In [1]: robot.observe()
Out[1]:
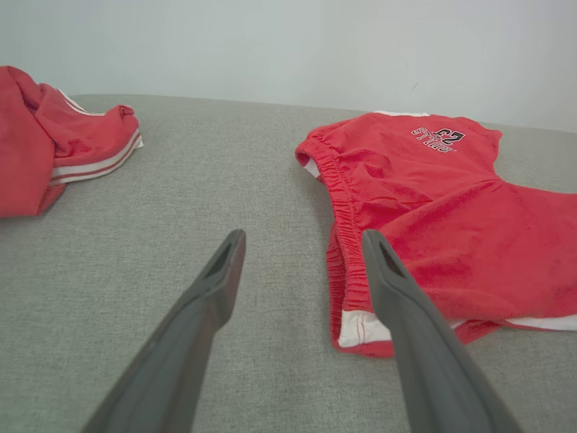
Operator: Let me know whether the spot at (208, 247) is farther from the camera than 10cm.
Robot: Yes.
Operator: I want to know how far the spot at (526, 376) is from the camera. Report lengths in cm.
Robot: 17.7
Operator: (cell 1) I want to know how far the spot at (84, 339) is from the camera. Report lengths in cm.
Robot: 17.0
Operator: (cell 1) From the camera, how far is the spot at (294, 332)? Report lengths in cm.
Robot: 18.2
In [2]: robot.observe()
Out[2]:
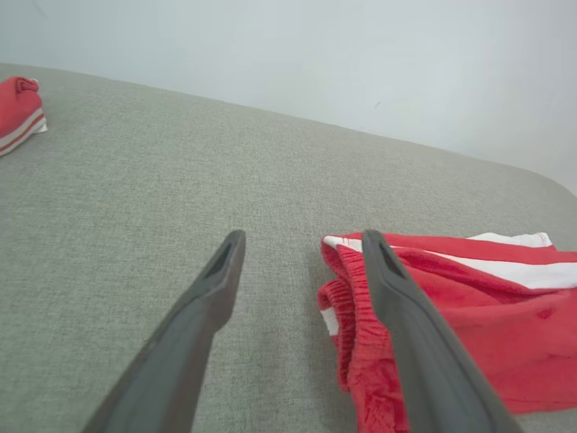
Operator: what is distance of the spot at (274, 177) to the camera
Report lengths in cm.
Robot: 26.0
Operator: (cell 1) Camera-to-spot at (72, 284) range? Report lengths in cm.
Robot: 19.0
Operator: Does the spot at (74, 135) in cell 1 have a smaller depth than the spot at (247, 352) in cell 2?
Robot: No.
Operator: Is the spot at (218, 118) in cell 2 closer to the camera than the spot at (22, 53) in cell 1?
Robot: Yes.
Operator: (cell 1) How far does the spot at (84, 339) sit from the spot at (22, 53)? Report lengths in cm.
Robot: 57.8
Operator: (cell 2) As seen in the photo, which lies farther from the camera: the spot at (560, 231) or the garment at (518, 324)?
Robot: spot at (560, 231)
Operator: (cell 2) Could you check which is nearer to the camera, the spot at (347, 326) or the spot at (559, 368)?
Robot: spot at (347, 326)
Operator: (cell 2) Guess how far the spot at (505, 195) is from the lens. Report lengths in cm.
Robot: 39.0
